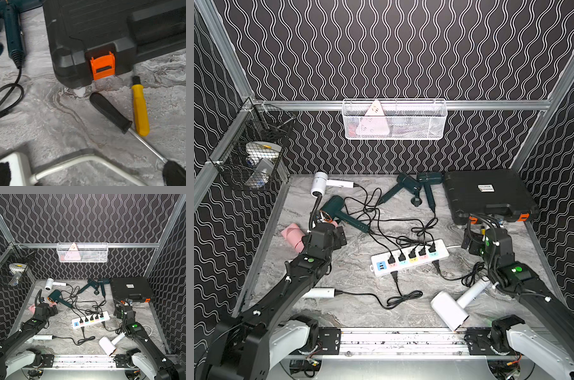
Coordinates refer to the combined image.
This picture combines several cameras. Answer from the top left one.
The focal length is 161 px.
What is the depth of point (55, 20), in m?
0.271
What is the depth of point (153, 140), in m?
0.231
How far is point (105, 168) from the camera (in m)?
0.221
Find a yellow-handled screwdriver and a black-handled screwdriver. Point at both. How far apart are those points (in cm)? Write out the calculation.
Yellow-handled screwdriver: at (139, 110), depth ≈ 23.9 cm
Black-handled screwdriver: at (111, 112), depth ≈ 24.2 cm
Offset in the image plane ≈ 4.2 cm
Depth offset = 24.2 - 23.9 = 0.3 cm
Distance = √(offset in the image plane² + depth offset²) = √(4.2² + 0.3²) = 4.2 cm
